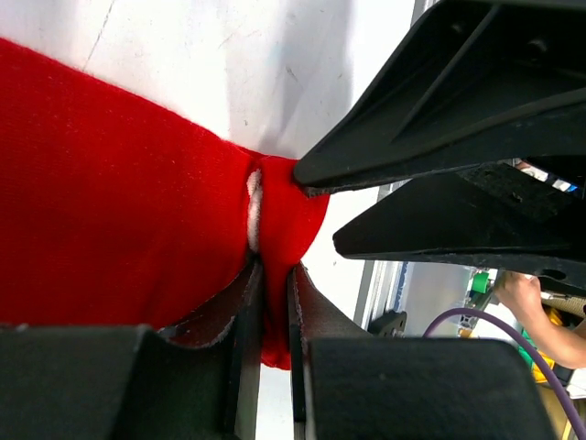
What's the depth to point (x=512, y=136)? 87mm.
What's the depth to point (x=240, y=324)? 83mm.
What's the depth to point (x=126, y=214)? 95mm.
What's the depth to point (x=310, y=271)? 196mm.
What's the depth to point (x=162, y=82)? 103mm.
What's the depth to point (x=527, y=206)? 128mm.
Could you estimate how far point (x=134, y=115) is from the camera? 93mm.
